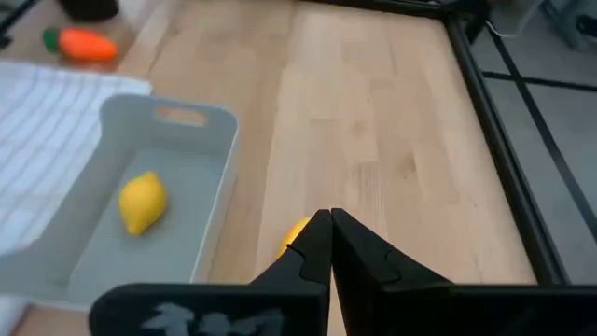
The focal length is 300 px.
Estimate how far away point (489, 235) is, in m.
0.355
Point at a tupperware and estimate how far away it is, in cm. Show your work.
Position in the image: (187, 224)
Endpoints: (95, 297), (151, 97)
Apparent size = √((151 - 95)² + (297 - 97)²) = 208 px
True size ≈ 20.1 cm
Distance = focal length · true size / apparent size = 300 · 20.1 / 208 = 29.0 cm
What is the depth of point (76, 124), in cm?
36.8
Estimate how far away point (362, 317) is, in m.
0.067
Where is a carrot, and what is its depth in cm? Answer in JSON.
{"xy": [82, 44], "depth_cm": 42.6}
